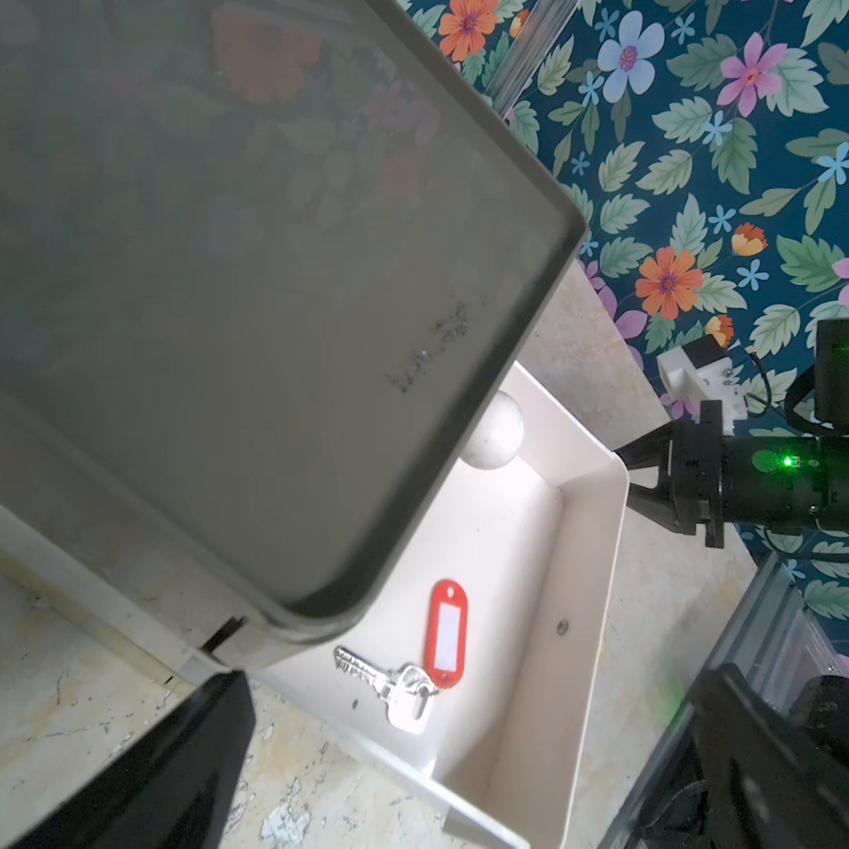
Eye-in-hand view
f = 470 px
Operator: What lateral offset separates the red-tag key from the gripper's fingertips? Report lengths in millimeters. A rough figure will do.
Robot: Probably 19 millimetres to the left.
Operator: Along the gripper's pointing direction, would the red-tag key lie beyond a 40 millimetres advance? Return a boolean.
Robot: true
